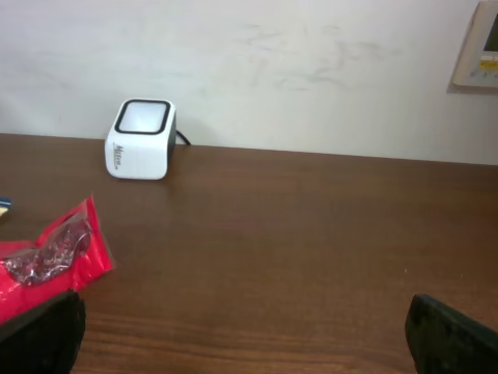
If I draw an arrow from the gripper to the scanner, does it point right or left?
left
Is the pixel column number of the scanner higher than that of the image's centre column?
no
